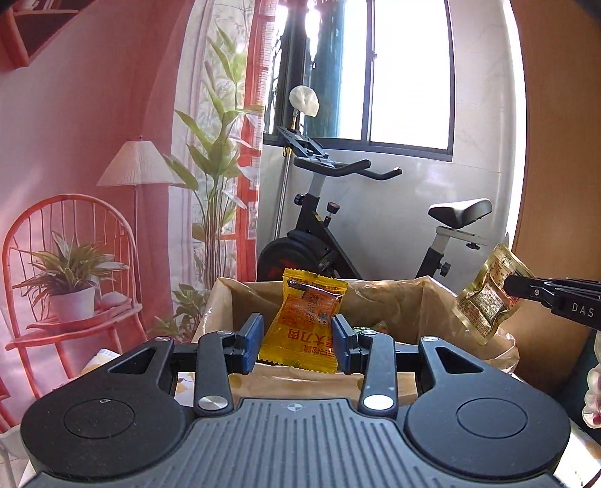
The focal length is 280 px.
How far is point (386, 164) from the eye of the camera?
1230mm

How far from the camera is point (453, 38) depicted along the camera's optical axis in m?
0.89

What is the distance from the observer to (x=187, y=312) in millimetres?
903

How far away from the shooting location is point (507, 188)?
89.9cm

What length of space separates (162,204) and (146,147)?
0.17 metres

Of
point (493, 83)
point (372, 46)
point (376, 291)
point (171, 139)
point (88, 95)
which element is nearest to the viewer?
point (376, 291)

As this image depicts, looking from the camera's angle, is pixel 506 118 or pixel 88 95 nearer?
pixel 88 95

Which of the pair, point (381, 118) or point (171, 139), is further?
point (381, 118)

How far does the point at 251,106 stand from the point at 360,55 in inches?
37.83

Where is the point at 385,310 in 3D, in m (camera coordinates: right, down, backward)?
(0.127, 0.079, -0.375)

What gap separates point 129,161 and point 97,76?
0.26 meters

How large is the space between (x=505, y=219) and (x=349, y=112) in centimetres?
103.3

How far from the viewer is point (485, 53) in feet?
2.64

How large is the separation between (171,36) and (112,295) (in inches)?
30.07

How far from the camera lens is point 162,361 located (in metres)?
0.08

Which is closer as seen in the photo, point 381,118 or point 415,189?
point 415,189

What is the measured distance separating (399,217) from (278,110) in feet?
3.33

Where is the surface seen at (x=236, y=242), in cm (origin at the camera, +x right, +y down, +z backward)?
(-21.5, -4.3, -102.2)

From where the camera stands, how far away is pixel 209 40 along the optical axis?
0.67 metres

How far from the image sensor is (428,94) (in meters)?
1.15

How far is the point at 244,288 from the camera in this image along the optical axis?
0.35 m

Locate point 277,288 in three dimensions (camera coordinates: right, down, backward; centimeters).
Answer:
(-2.3, 4.4, -35.9)

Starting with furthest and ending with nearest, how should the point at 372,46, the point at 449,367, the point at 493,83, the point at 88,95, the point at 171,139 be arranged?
1. the point at 372,46
2. the point at 493,83
3. the point at 171,139
4. the point at 88,95
5. the point at 449,367
